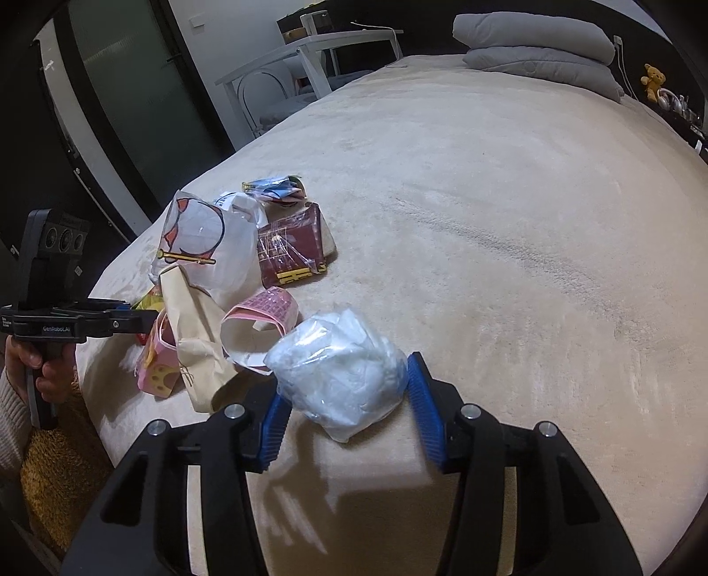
What's the distance to point 482,261 from the camera position, in centimetres? Digits only. 16.0
Tell which is farther away: point 536,304 or point 271,163. point 271,163
Please tell me the depth of point 139,270 as seen from the camera. (Unit: centimetres) Digits only. 29.3
Distance from camera to point 454,165: does it exceed 10 cm? Reply YES or NO. YES.
Give me the depth of point 208,349. (Unit: centimetres) Digits only. 12.5
